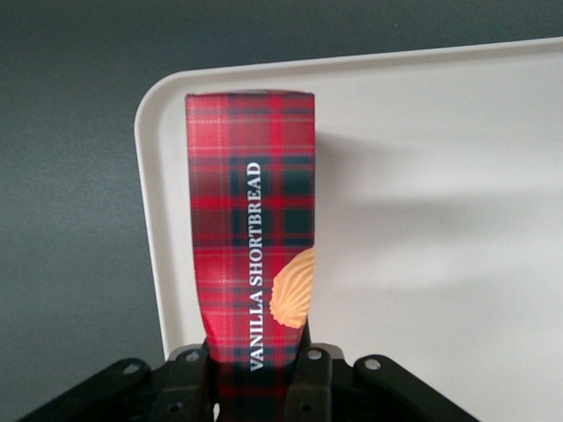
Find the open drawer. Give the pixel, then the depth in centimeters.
I can't tell, because I don't see any open drawer.

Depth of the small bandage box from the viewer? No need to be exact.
I can't answer that: there isn't a small bandage box in the photo.

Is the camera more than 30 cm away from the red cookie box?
No

